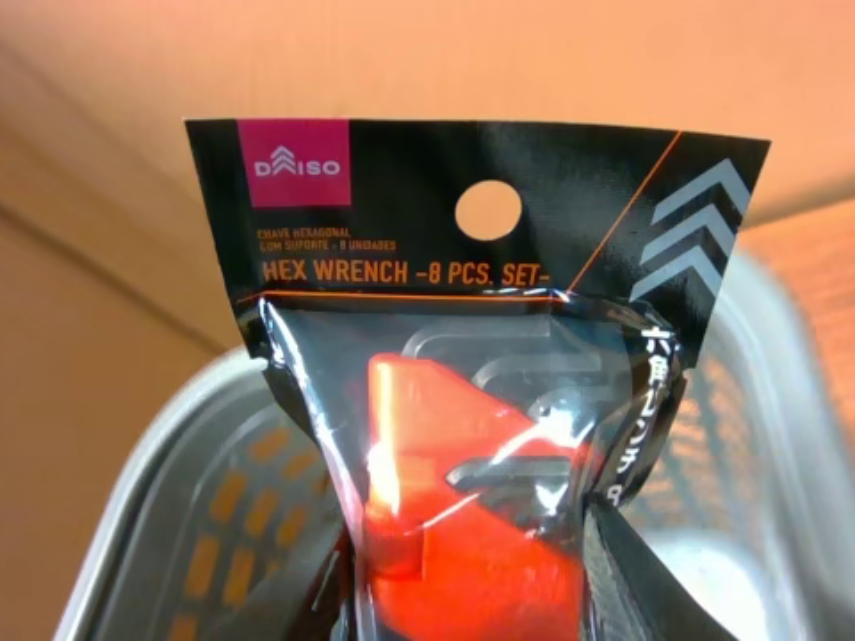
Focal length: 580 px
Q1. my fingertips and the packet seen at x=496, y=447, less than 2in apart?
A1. Yes.

